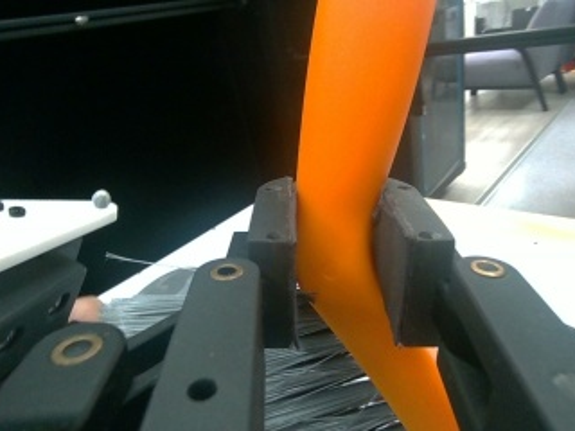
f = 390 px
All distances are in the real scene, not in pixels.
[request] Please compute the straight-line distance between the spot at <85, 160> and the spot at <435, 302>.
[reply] Somewhere around 112.2 centimeters.
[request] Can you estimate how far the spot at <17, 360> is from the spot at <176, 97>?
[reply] 119.8 centimeters
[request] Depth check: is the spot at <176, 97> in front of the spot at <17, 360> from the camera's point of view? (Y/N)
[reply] N.
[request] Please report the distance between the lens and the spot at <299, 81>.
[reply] The depth is 142.5 centimeters.
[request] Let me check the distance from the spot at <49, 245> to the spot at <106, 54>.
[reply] 109.2 centimeters
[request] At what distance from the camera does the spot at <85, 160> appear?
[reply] Its depth is about 103.9 centimeters.
